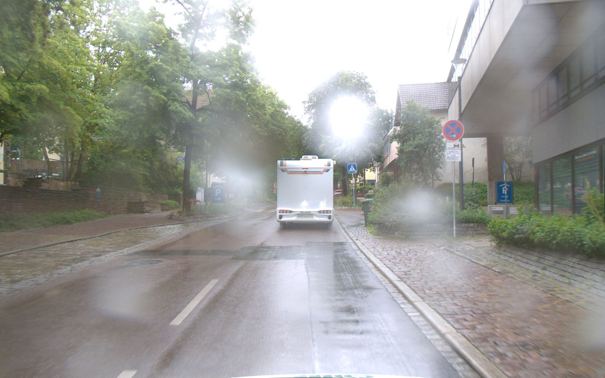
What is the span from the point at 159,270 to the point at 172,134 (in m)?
18.4

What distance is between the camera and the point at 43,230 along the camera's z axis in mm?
18165

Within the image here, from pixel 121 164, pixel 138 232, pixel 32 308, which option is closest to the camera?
pixel 32 308

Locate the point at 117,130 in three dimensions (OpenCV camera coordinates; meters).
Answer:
(-7.78, -2.18, 20.87)

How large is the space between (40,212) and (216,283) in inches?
587

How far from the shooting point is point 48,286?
27.0ft

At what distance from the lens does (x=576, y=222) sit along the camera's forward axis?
8.04 m

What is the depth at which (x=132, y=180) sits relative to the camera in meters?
30.8

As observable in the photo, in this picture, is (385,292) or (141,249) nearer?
(385,292)

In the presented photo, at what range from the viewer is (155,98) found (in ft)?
69.2

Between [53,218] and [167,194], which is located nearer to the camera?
[53,218]

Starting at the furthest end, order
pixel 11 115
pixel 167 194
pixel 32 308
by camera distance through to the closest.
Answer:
pixel 167 194
pixel 11 115
pixel 32 308

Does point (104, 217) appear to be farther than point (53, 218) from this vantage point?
Yes

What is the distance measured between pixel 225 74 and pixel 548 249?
60.4ft

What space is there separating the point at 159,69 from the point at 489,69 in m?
13.2

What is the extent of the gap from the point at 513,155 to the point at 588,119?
2450 cm

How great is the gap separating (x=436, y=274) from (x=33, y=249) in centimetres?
1021

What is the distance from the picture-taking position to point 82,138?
19.7m

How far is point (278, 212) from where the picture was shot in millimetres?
19415

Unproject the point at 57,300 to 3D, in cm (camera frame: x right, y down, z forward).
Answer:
(-352, 154, 717)

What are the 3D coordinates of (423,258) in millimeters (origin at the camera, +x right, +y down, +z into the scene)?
(2543, 1499, 11098)

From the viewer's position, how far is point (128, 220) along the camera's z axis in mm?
23572

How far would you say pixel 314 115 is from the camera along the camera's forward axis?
4710cm
